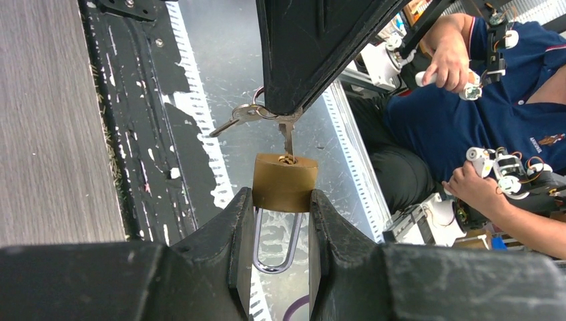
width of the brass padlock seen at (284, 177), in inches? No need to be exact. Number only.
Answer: 1
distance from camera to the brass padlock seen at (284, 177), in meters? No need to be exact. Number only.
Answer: 0.13
